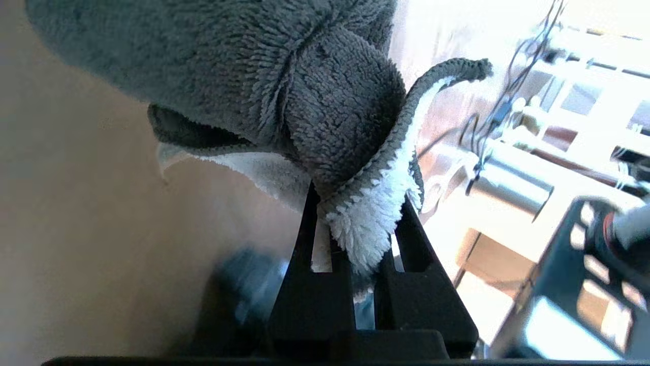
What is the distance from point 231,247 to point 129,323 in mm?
155

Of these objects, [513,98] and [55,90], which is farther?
[513,98]

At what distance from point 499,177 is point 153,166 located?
5.006 feet

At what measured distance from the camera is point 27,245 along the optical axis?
0.28 metres

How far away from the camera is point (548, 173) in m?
1.49

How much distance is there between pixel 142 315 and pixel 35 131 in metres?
0.27

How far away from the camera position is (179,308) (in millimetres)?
466

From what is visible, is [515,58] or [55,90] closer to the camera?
[55,90]

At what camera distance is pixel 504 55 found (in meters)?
1.06

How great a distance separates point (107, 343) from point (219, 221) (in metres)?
0.19

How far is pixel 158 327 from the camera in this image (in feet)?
1.48

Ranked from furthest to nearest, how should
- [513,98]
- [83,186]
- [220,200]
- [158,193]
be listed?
[513,98] > [220,200] > [158,193] > [83,186]

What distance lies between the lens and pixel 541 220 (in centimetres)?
148.2

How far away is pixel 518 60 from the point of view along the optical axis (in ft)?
3.97

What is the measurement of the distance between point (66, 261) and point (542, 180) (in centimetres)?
167.3

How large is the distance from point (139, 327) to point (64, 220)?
200 mm

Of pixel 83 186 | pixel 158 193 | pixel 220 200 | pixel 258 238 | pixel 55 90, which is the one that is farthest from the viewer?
pixel 258 238

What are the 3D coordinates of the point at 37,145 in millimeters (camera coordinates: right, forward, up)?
(-214, 248, 33)

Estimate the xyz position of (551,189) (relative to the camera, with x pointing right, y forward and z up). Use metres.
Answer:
(0.987, 1.420, 0.000)

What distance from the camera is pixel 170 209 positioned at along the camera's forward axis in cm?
37.4

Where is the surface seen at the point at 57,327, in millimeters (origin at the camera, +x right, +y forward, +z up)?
(-265, 331, -138)

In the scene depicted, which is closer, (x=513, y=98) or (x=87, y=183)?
(x=87, y=183)

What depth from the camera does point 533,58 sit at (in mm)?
1348
